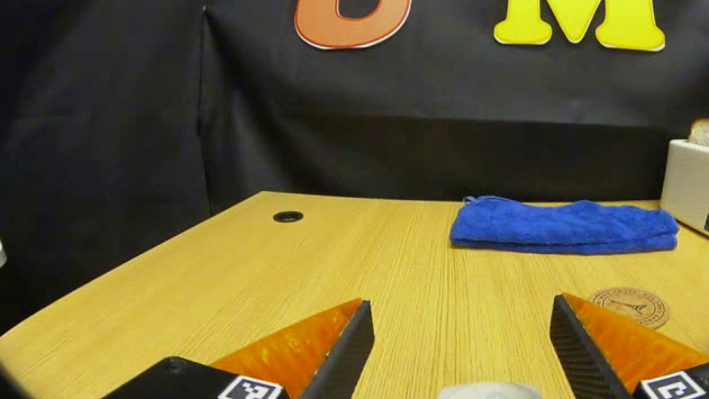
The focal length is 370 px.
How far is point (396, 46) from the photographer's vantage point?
660mm

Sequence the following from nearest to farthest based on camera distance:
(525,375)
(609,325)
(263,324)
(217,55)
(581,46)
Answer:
1. (609,325)
2. (525,375)
3. (263,324)
4. (581,46)
5. (217,55)

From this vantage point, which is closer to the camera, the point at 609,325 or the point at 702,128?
the point at 609,325

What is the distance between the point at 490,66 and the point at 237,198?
0.674 metres

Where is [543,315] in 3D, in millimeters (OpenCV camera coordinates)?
(175, 137, 304)

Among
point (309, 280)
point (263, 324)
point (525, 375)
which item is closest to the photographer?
point (525, 375)

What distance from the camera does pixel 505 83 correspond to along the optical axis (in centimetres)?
59.5

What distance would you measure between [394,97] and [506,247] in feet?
1.313

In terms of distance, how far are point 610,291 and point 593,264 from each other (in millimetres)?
75

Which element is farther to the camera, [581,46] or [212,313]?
[581,46]

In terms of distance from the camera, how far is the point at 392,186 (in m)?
0.744

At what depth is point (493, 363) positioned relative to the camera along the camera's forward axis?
0.252m

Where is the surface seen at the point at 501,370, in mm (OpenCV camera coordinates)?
(103, 160, 241)

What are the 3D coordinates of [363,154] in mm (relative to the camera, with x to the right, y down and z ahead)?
(17, -105, 742)

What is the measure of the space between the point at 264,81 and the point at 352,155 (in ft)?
0.931

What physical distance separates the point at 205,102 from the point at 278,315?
0.677 m

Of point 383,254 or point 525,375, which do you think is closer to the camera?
point 525,375

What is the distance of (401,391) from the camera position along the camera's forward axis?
0.236 m

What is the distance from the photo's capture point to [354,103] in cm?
71.1

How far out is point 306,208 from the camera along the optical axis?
27.06 inches

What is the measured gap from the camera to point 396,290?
0.389 m

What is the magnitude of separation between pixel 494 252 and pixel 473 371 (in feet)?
0.817

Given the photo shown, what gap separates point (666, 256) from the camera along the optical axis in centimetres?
34.8
